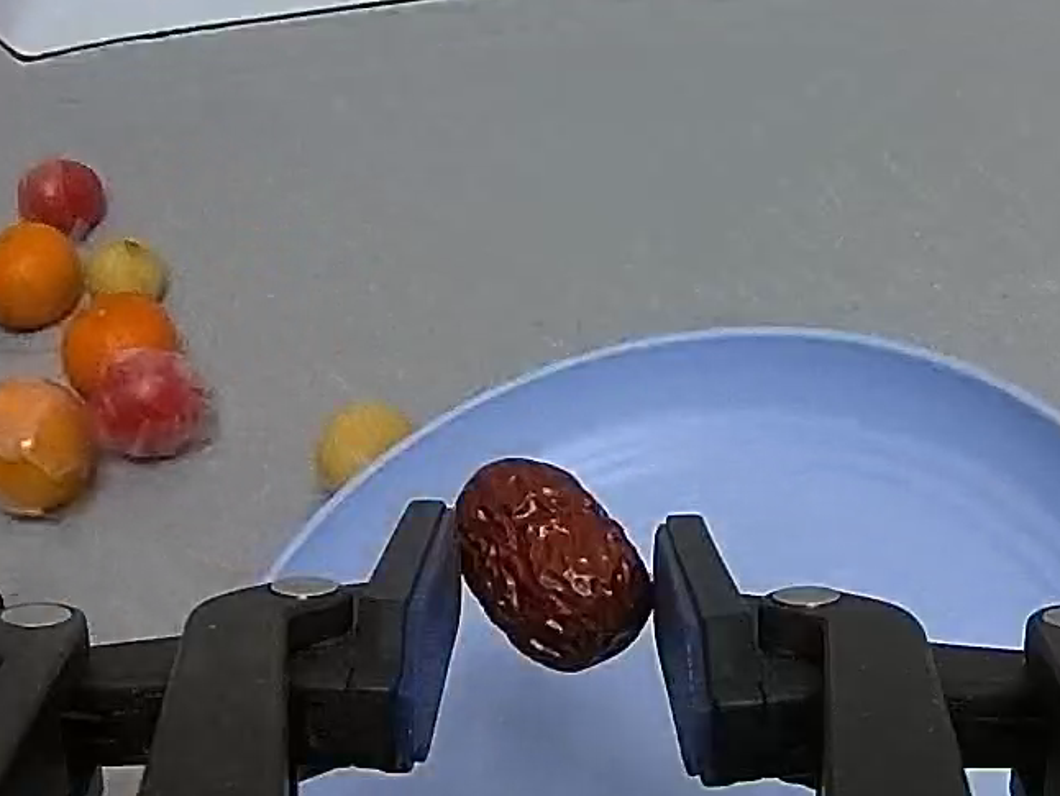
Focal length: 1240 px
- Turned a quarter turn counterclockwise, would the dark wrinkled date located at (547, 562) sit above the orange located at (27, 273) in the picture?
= yes
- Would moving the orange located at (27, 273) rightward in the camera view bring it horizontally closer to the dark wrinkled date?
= yes
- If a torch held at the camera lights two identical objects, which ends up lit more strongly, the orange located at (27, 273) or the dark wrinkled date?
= the dark wrinkled date
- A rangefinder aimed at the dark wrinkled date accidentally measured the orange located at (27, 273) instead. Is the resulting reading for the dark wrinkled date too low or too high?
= too high
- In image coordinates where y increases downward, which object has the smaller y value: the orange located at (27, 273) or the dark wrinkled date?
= the orange
